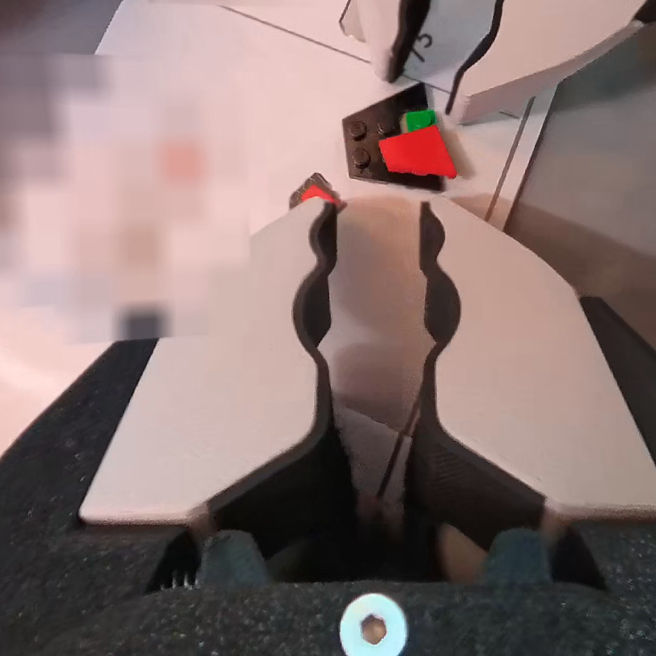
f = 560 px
> Estimate how far from the lens the spot at (298, 249) is. Answer in cm. Digits only.
10.7
> What's nearer the camera in this picture, the spot at (21, 23) or the spot at (497, 33)?
spot at (497, 33)
> Quick sanity check: the spot at (541, 435) more than 10 cm out from the camera?
No
> Estimate, in the real 3D scene, the distance from the spot at (21, 23) to the spot at (541, 435). Answer in cm. Digits only.
18.0
> Checking: how far is the spot at (322, 33) from my camera right now, in cm? Digits only.
15.2
> Estimate, in the real 3D scene, the distance from the spot at (298, 249) to the spot at (497, 33). Answer in cm. Digits only.
6.4
